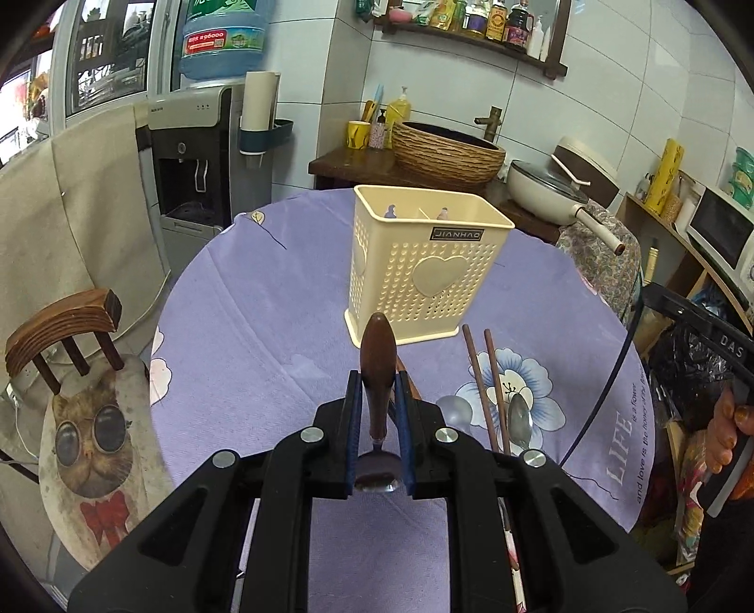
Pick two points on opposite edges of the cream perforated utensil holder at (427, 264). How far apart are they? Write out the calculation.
Physical size ~ 16.5 cm
Edge pixels: (423, 340), (436, 190)
Size in the image = sqrt((436 - 423)**2 + (340 - 190)**2) = 151 px
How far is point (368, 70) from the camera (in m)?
0.907
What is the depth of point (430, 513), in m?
0.189
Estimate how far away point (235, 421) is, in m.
0.220
